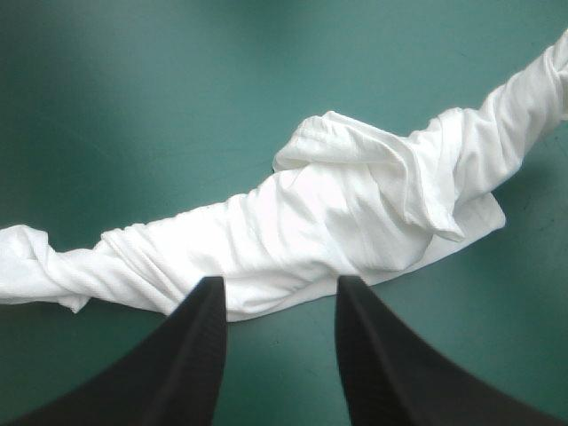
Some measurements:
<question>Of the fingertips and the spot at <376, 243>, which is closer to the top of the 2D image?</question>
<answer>the spot at <376, 243></answer>
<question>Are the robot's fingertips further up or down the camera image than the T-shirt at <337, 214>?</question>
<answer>down</answer>
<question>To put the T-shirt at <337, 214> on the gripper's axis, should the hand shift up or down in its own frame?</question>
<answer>down</answer>
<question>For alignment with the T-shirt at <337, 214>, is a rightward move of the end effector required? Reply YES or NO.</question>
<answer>YES</answer>
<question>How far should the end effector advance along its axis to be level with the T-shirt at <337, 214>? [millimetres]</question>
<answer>around 197 millimetres</answer>
